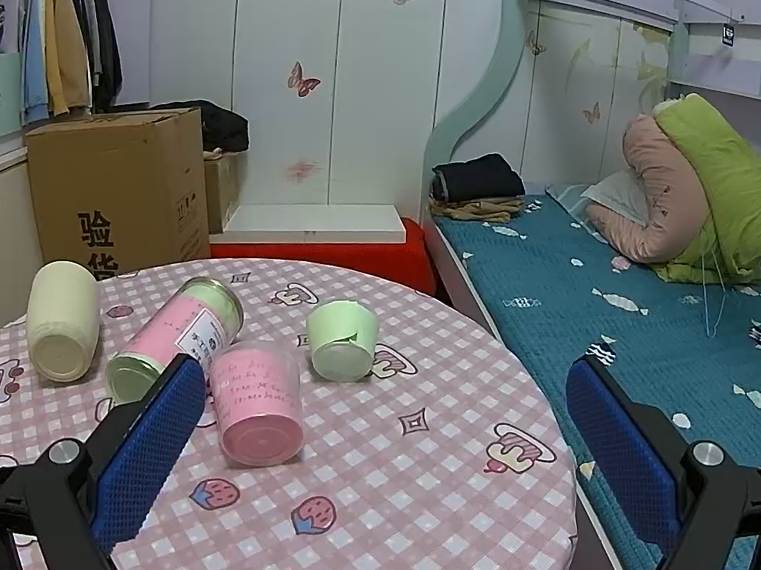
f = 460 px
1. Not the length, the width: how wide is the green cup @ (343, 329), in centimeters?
5.5
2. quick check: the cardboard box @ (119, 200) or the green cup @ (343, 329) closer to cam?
green cup
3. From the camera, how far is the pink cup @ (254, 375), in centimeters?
28.5
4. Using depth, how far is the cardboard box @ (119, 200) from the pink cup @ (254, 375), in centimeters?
93.8
